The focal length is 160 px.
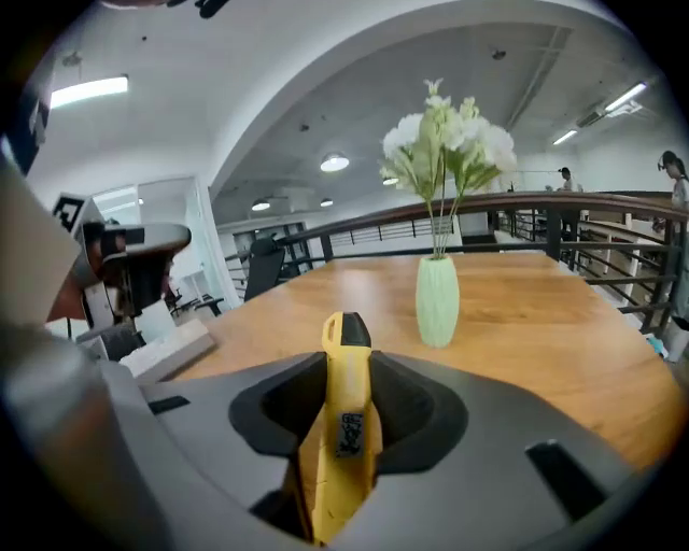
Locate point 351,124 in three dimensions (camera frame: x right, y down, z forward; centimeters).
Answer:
(14.6, -374.2, 321.5)

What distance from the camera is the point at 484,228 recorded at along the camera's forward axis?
5.733 m

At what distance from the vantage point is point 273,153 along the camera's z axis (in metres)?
3.620

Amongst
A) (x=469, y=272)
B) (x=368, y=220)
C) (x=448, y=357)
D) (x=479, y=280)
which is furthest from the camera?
(x=368, y=220)

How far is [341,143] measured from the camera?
4.046 metres

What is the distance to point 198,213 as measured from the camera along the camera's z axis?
1932mm

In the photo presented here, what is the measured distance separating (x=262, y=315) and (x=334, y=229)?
0.729 m

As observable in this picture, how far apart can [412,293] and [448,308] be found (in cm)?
20.3

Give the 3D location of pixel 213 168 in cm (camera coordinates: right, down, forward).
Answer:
(-190.7, -153.0, 172.1)

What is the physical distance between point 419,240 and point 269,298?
7.477m

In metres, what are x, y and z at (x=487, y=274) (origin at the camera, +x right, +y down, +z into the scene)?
(0.393, 0.002, 0.370)

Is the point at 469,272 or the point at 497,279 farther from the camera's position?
the point at 469,272

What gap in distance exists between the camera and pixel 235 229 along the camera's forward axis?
4949mm

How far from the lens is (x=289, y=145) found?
3.507m

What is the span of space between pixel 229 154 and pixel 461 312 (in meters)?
2.431

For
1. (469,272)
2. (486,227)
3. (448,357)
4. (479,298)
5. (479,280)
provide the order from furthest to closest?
(486,227), (469,272), (479,280), (479,298), (448,357)

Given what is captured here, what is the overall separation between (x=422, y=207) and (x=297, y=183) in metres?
6.659

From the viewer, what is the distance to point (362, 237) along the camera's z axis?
8.523 metres

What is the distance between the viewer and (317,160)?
15.627 ft

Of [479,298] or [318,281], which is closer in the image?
[479,298]

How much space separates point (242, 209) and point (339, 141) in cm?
385.8

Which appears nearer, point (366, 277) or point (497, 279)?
point (497, 279)

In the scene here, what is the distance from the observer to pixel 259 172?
14.517 ft
